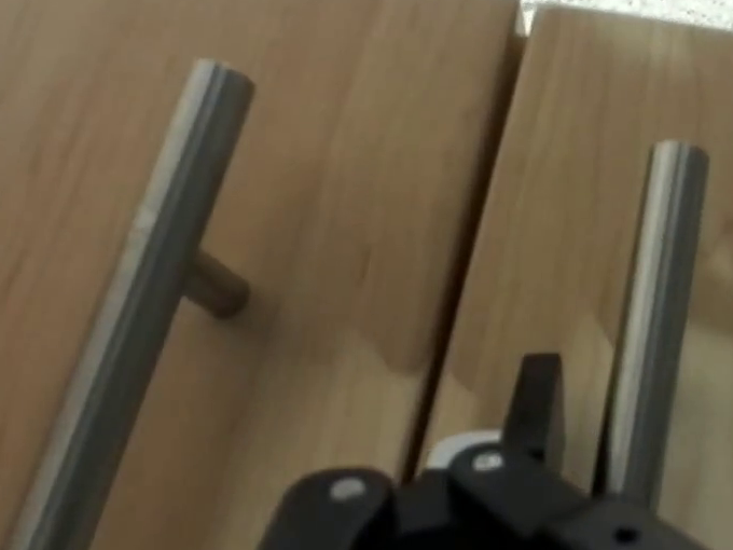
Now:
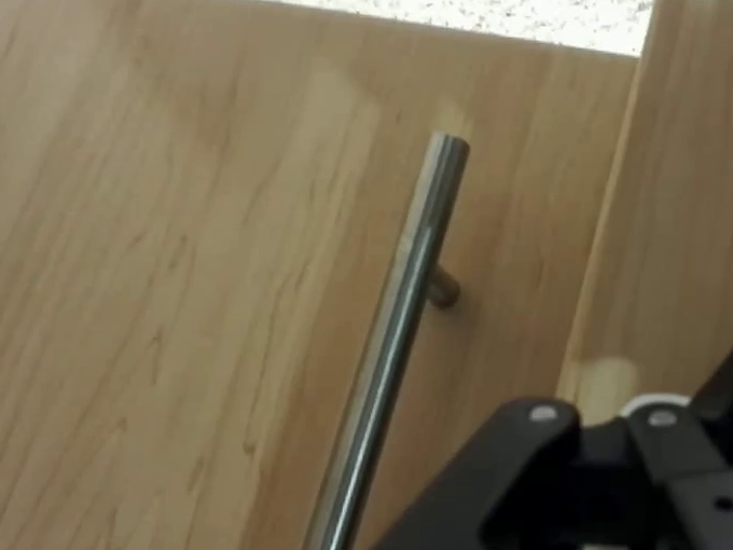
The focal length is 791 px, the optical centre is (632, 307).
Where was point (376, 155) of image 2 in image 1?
[136, 111]
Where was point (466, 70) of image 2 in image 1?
[268, 2]
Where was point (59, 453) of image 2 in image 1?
out of view
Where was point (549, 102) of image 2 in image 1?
[381, 45]
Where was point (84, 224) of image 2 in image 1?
out of view
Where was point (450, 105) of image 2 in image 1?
[244, 46]
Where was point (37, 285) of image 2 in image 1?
out of view
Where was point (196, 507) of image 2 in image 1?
out of view
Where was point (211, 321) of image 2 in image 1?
out of view
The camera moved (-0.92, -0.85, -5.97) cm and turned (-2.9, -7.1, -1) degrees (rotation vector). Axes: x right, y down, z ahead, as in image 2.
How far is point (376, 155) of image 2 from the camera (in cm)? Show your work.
Same point in image 1: (136, 111)
Lens distortion: small
Without the rotation = (136, 111) rotated by (2.9, 7.1, 1) degrees = (261, 75)
Parallax in x = 261 - 376 = -115 px
Pixels from centre = 261 - 632 = -371 px
Depth = (focal length * move right - pixels from centre * move ahead) / parallax = (791 * (-0.92) - (-371) * (-5.97)) / (-115) = (-727.72 - 2214.87) / (-115) = -2942.59 / (-115) = 25.6 cm
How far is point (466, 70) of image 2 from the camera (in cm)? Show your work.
Same point in image 1: (268, 2)
Lens distortion: small
Without the rotation = (268, 2) rotated by (2.9, 7.1, 1) degrees = (380, -35)
Parallax in y = -35 - 70 = -105 px
Pixels from centre = -35 - 307 = -342 px
Depth = (focal length * move down - pixels from centre * move ahead) / parallax = (791 * (-0.85) - (-342) * (-5.97)) / (-105) = (-672.35 - 2041.74) / (-105) = -2714.09 / (-105) = 25.8 cm
